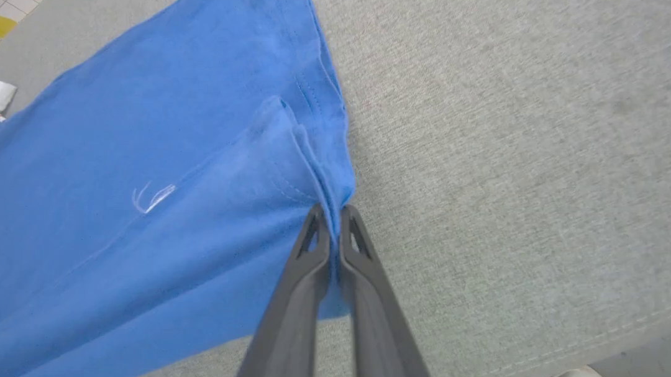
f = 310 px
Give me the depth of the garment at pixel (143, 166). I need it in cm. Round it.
18 cm from the camera.
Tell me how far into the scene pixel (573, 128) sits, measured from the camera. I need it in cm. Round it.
14 cm from the camera.
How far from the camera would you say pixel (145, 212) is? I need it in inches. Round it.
It's about 7 in away.
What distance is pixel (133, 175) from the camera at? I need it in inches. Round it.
About 7 in.
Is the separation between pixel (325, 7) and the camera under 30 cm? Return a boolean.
true
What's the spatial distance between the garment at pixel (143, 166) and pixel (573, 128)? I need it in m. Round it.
0.23 m or so.
